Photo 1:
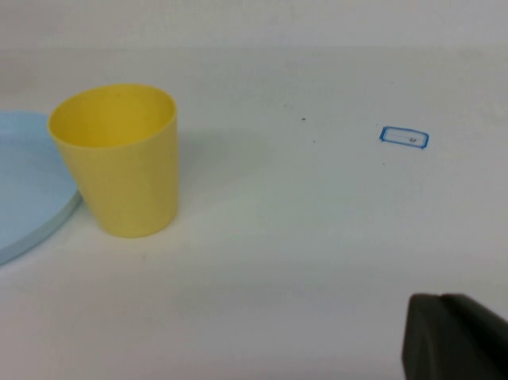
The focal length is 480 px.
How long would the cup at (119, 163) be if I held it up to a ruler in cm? 10.4
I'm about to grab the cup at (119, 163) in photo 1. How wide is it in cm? 6.7
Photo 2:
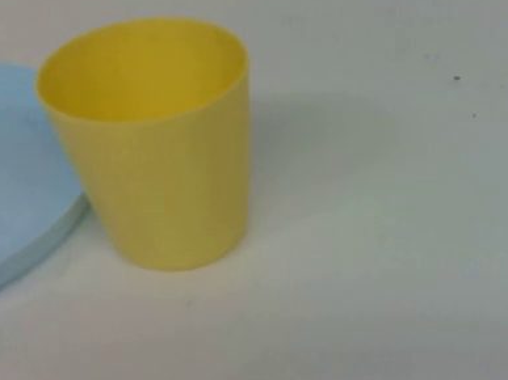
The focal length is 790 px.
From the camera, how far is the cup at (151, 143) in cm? 26.9
